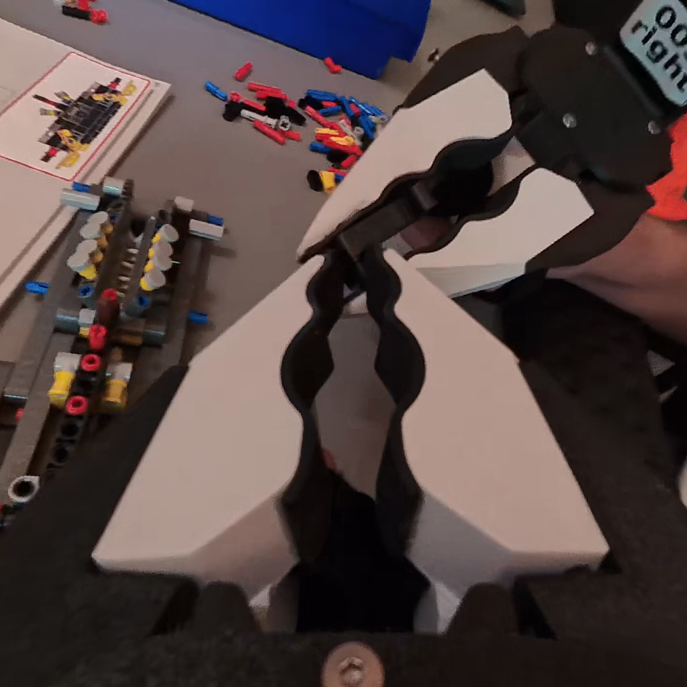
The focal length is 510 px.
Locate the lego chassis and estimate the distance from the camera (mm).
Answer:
[93, 342], 177 mm

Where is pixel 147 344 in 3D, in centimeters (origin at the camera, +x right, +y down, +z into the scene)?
(-8.1, 0.0, 21.6)

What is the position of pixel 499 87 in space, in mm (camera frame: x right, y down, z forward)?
(58, -94, 181)

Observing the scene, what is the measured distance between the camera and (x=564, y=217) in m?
0.175

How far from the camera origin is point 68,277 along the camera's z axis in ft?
0.720

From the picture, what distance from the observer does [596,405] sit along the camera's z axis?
0.270 m

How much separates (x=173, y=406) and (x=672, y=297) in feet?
1.063

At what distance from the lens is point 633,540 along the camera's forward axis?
66 mm

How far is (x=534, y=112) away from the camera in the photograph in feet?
0.606

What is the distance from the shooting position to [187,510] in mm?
72

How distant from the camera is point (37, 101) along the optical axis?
10.96 inches

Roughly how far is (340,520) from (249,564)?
0.145m

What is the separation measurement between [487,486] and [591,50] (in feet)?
0.657

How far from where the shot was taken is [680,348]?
1.220ft
